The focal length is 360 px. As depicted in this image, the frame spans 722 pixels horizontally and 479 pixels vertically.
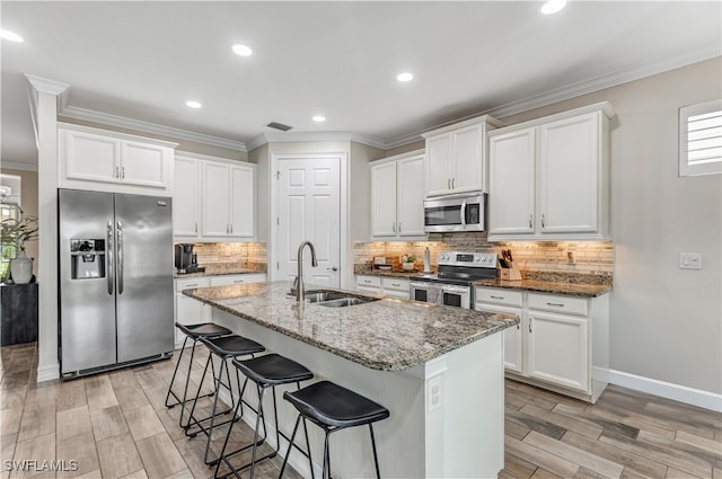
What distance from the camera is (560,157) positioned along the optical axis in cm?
315

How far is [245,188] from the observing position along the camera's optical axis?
16.4ft

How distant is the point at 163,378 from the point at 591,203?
13.5 ft

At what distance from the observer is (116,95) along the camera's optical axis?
3.49m

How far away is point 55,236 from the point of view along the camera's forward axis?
10.8 ft

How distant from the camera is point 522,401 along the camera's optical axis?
2846 millimetres

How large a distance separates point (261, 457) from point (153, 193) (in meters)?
3.01

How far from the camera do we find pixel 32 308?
463 cm

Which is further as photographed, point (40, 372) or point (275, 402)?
point (40, 372)

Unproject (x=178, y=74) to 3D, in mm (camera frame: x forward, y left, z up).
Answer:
(3082, 1569, 1418)

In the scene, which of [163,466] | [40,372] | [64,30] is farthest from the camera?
[40,372]

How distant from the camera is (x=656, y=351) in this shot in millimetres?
2951

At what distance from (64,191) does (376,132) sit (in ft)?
11.2

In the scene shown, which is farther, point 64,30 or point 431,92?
point 431,92

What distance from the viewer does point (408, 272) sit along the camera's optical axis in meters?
4.66

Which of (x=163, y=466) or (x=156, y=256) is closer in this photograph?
(x=163, y=466)

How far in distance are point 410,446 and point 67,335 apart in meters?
3.42

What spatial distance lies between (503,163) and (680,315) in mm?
1887

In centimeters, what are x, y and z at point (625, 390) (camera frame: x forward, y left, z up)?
(303, -224, -128)

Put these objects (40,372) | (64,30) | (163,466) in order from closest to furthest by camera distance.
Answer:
1. (163,466)
2. (64,30)
3. (40,372)

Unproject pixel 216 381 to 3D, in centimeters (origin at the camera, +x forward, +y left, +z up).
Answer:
(267, 108, -106)

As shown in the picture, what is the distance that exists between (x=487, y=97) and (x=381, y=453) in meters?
3.34

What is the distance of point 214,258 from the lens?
5.08 metres
